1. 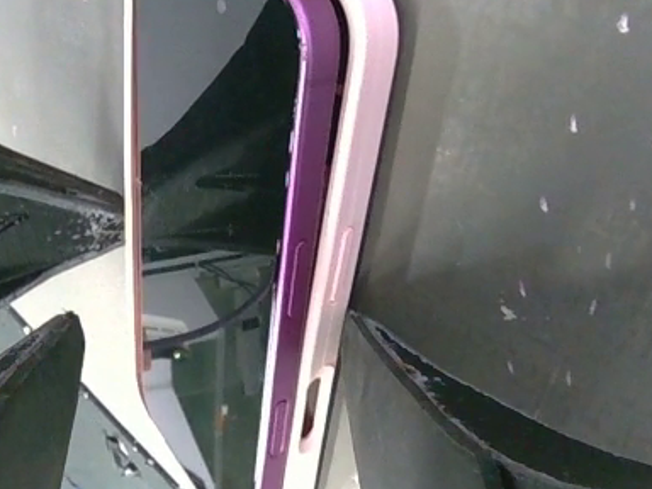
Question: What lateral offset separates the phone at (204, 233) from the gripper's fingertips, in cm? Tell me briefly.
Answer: Around 0.2 cm to the left.

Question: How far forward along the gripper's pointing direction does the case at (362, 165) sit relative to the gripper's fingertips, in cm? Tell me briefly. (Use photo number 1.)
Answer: 1.2 cm more.

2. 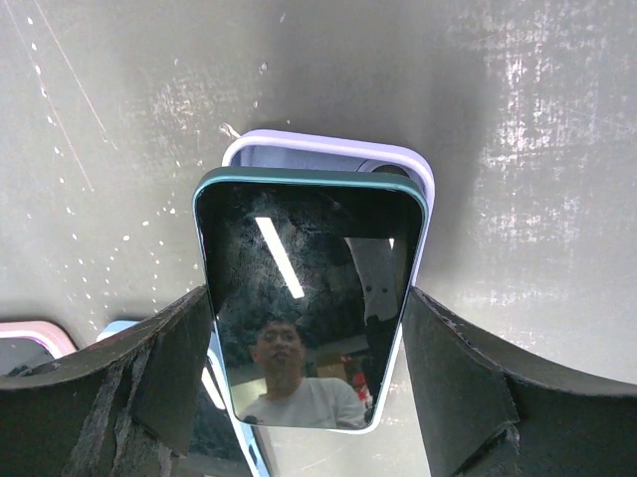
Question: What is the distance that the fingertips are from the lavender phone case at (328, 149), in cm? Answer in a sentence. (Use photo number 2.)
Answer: I'd put it at 5.5 cm.

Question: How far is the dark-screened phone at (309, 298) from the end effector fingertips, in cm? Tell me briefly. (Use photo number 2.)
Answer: Around 0.7 cm, I'd say.

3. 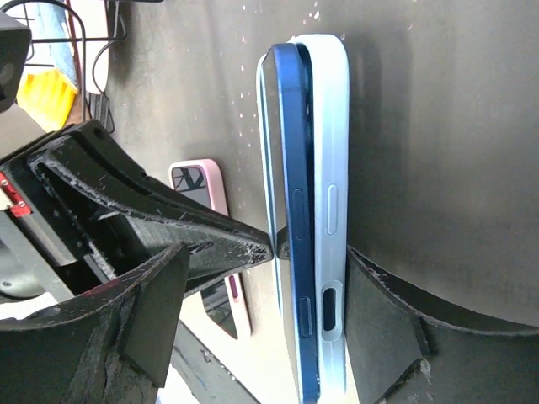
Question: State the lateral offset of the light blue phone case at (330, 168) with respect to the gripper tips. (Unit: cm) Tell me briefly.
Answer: 2.4 cm to the right, roughly.

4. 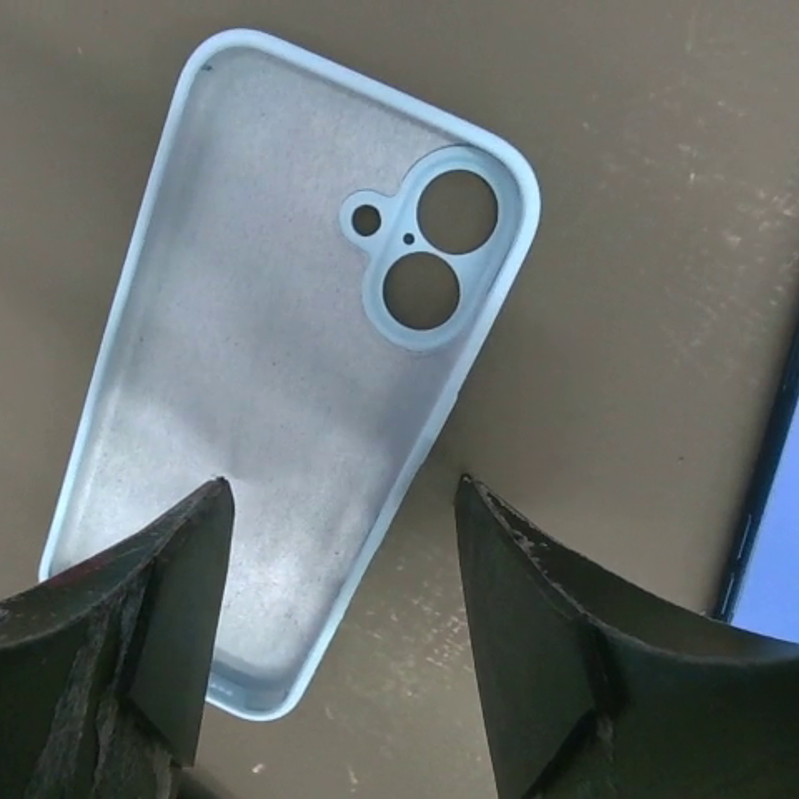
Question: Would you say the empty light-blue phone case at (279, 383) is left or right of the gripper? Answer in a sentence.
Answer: Pretty sure it's left.

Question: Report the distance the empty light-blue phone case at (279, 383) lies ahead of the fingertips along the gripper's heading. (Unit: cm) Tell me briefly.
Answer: 2.0 cm or so.

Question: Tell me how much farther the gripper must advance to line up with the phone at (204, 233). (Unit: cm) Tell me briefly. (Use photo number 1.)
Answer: 2.1 cm along the approach axis.

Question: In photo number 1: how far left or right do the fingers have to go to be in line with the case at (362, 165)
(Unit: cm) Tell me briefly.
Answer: 2.9 cm to the right.

